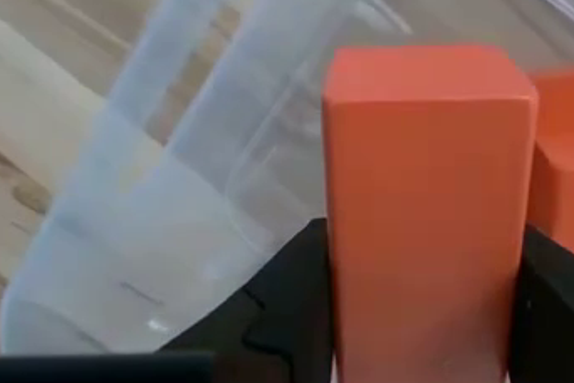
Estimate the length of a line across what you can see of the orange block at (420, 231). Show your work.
Actual span ≈ 2.8 cm
Opposite edges: (331, 231), (522, 231)
Span in pixels = 522 − 331 = 191 px
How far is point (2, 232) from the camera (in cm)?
20.6
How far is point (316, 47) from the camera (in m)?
0.163
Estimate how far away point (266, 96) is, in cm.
17.0
